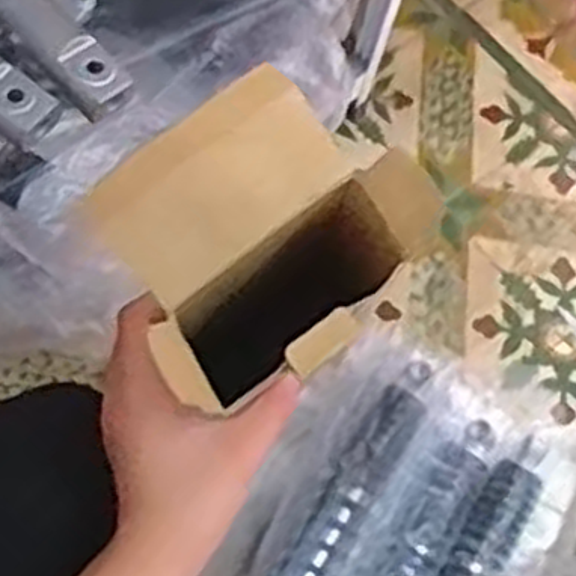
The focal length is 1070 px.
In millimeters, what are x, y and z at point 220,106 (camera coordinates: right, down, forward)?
(-30, -81, 470)

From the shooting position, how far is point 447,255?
1243mm

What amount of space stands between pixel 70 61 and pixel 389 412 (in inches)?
20.02

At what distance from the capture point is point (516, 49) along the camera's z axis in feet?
4.501

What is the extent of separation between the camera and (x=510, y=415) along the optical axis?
116.9 cm

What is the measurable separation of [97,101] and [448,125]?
687mm

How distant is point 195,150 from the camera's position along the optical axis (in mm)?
474

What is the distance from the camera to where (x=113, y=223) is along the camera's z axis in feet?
1.551

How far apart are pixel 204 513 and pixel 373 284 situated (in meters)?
0.136

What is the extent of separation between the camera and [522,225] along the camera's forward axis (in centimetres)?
127.7

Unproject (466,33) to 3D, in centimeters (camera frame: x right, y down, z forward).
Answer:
(22.7, -32.5, 137.3)

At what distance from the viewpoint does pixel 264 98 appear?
475 millimetres

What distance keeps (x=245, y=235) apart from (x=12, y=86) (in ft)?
0.936

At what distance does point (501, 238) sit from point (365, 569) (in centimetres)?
42.2

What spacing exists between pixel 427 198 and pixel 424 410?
0.619 meters

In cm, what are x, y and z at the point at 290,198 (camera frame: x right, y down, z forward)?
(0.1, -4.1, 49.1)

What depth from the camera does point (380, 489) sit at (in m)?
1.062

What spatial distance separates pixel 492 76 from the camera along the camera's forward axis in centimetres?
135.7
